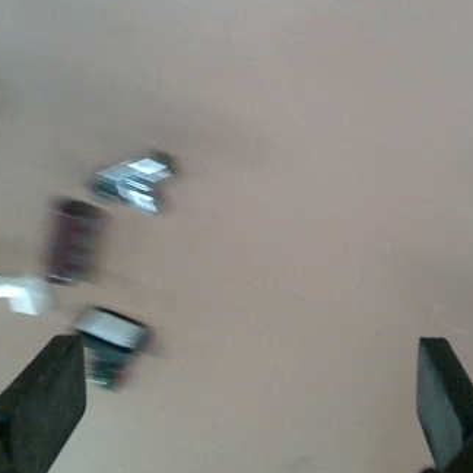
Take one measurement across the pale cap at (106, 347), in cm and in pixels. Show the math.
Actual span ~ 4.6 cm
Edges: (79, 334), (131, 360)
Span in pixels = sqrt((131 - 79)**2 + (360 - 334)**2) = 58 px
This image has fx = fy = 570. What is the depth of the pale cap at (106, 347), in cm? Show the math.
Depth = focal length * actual span / span in pixels = 570 * 4.6 / 58 = 45.2 cm
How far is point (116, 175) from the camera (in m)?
0.41
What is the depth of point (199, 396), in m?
0.46
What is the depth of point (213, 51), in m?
0.40
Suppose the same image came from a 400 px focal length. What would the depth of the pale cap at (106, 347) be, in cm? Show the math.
Depth = focal length * actual span / span in pixels = 400 * 4.6 / 58 = 31.7 cm
